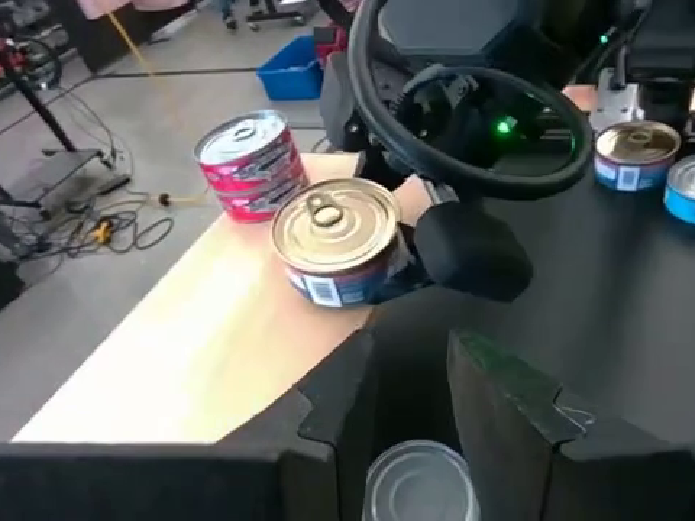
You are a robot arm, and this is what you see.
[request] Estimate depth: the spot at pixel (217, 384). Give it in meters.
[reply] 0.30 m
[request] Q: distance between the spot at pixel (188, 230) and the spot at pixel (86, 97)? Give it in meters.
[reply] 2.82 m
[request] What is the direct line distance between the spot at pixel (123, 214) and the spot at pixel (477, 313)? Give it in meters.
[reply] 2.55 m
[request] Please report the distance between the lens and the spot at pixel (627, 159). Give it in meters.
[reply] 0.51 m
